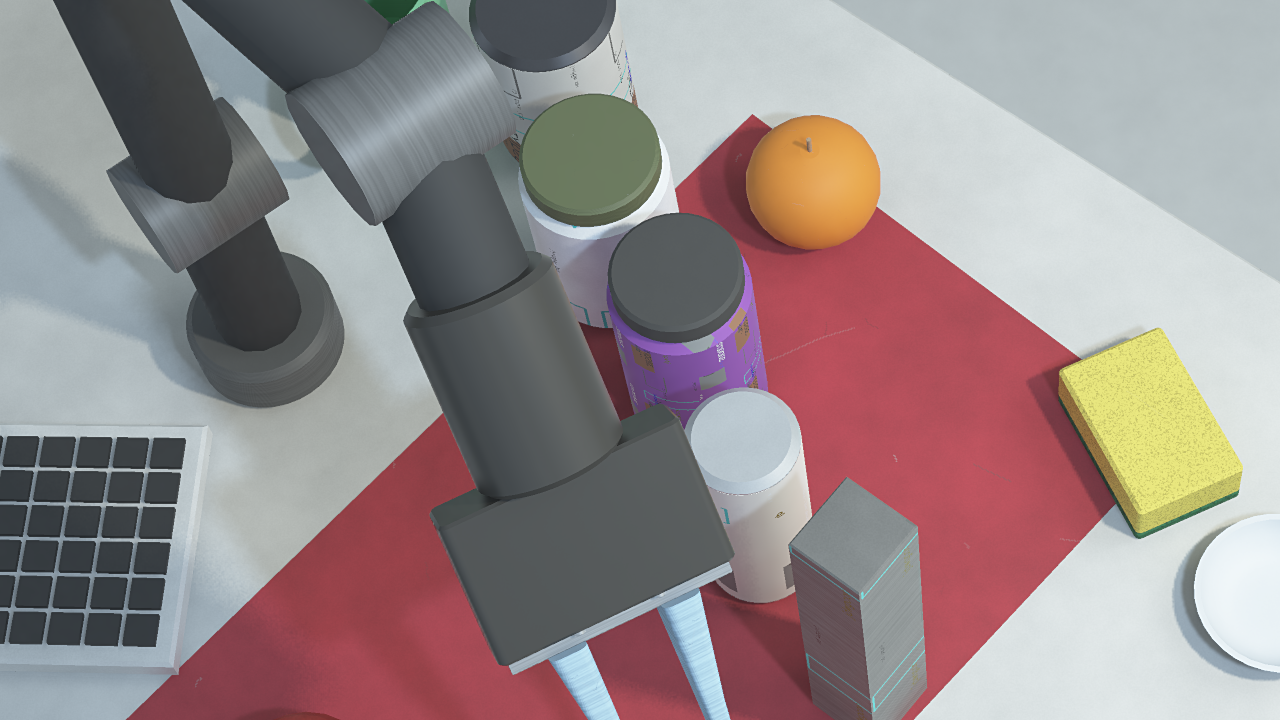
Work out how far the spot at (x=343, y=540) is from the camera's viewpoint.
1.47 meters
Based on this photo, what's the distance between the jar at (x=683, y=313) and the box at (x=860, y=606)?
0.19 meters
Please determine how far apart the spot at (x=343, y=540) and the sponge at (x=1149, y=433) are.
0.40 meters
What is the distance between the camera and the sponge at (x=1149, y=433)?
1.41 meters
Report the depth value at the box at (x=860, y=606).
1.23 meters
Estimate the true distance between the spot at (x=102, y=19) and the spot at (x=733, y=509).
0.35 meters
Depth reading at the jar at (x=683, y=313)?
1.35 meters
